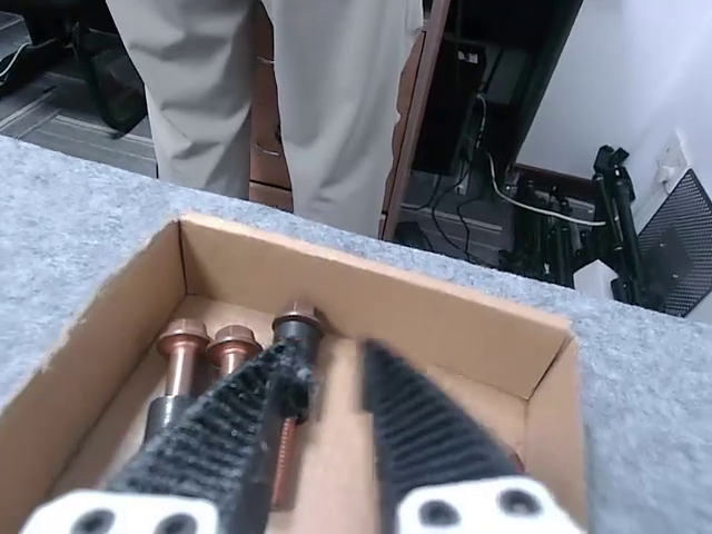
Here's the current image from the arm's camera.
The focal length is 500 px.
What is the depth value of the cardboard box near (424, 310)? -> I'd say 18.4 cm.
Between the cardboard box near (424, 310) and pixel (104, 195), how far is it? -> Straight line: 16.5 cm.
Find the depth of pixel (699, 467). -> Pixel (699, 467) sits about 18.6 cm away.
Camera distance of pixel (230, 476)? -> That's 8.1 cm.
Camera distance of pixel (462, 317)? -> 18.1 cm.
